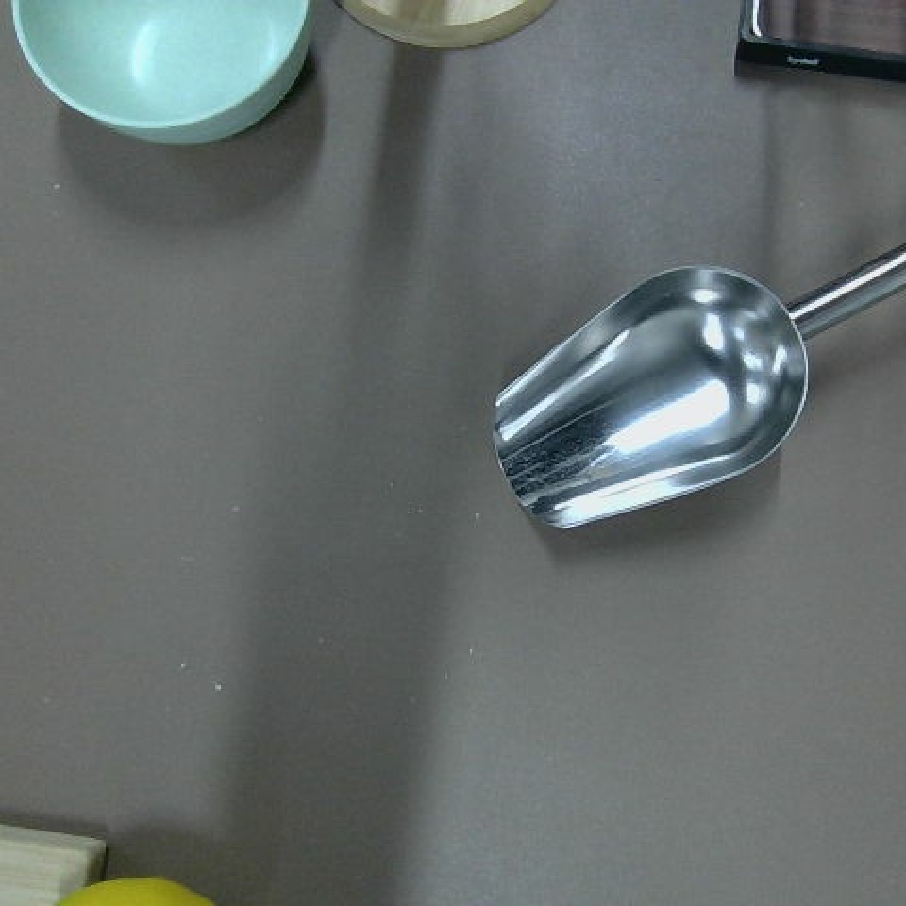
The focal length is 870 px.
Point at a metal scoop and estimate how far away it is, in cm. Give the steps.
Pixel: (674, 391)
Endpoints: (690, 269), (794, 424)
Size in pixels = √((794 - 690)² + (424 - 269)²) = 187 px
Actual size ≈ 8.3 cm
Depth = focal length · actual size / size in pixels = 870 · 8.3 / 187 = 38.6 cm
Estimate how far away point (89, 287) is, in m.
0.430
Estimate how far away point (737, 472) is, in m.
0.383
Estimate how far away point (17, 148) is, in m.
0.440
